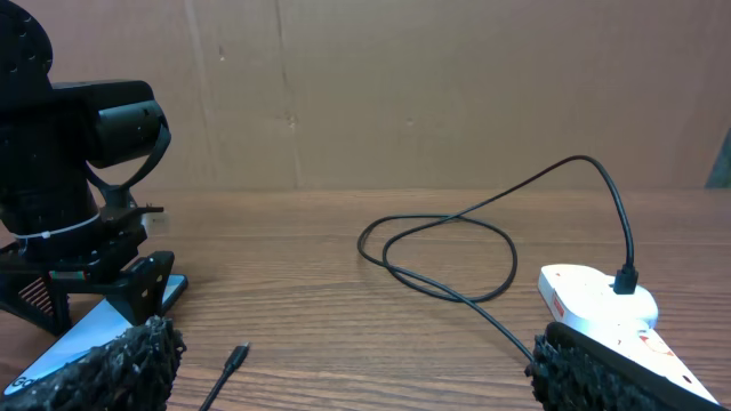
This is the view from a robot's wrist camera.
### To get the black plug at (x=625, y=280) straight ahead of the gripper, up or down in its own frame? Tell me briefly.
You'd move down.

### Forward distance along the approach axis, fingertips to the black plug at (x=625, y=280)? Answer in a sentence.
Along the gripper's pointing direction, the black plug at (x=625, y=280) lies ahead of the fingertips by 0.17 meters.

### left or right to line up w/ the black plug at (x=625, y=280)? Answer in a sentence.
From the hand's current position, the black plug at (x=625, y=280) is to the right.

